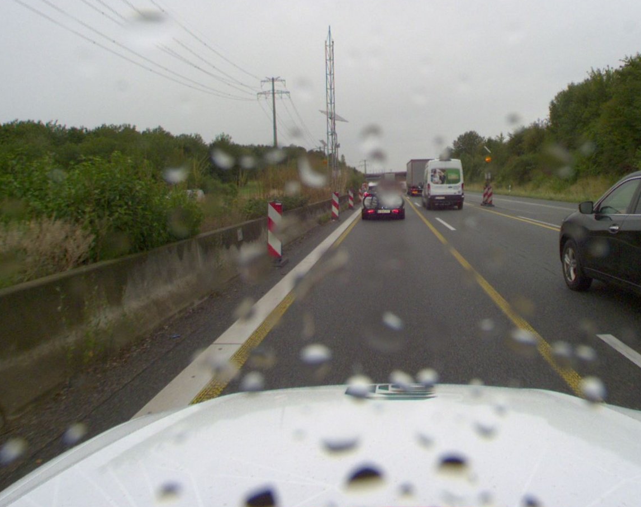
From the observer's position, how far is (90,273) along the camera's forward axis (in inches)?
201

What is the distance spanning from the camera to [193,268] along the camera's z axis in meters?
7.58

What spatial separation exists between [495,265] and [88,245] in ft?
22.1

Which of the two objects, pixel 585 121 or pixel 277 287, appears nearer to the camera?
pixel 277 287

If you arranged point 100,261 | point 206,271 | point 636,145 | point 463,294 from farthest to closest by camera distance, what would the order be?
point 636,145
point 206,271
point 463,294
point 100,261

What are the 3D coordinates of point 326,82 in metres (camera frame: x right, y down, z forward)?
(0.57, -11.86, 37.13)

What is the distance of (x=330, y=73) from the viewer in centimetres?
3730

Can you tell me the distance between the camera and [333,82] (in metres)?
37.1

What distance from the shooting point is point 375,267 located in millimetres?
9828

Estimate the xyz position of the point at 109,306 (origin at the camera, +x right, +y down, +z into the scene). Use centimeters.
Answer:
(-189, 44, 534)

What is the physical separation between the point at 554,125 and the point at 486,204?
4095 centimetres

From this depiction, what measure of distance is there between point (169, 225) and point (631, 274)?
5.40 m

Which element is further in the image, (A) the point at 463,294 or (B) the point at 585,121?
(B) the point at 585,121

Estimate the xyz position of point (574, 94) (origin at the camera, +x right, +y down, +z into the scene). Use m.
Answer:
(27.58, -16.83, 54.30)

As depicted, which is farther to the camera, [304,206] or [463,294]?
[304,206]

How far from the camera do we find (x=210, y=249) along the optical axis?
8.43 meters

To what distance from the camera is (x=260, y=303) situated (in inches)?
284

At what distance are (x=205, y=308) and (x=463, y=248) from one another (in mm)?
6837

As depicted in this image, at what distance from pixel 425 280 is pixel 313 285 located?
1734mm

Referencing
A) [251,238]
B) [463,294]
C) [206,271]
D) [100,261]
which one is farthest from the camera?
[251,238]

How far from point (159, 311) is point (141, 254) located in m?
0.64

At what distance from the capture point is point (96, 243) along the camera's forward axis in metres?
5.71

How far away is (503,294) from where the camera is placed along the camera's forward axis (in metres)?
7.18
